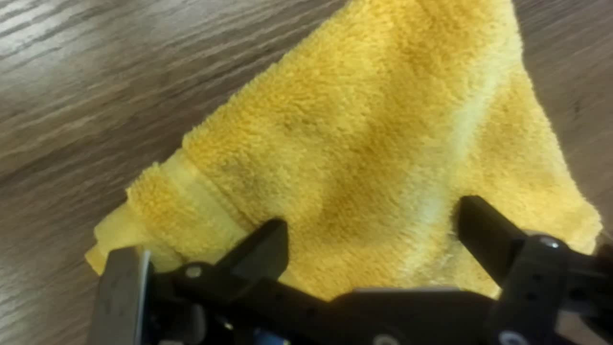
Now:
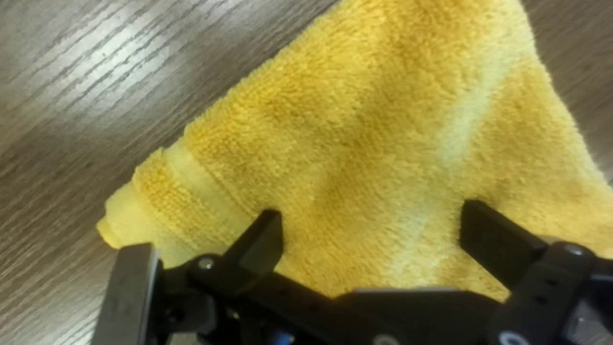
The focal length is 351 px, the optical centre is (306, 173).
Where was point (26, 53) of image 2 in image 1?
out of view
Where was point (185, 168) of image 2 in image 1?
moved
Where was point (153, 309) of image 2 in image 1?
on the gripper
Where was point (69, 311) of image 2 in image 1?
out of view
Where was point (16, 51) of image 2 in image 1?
out of view
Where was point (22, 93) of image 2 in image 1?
out of view
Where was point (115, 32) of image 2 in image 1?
out of view
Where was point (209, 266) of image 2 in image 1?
on the gripper
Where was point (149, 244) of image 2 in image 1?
on the gripper
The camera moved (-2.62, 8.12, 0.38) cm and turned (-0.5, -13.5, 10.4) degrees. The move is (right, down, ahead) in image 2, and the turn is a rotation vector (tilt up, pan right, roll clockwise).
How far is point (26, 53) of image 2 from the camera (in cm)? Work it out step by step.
Same point in image 1: out of view, so can't triangulate
Depth ~ 13.5 cm
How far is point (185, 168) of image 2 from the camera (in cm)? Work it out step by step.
Same point in image 1: it moved, so can't triangulate
Depth ~ 13.5 cm
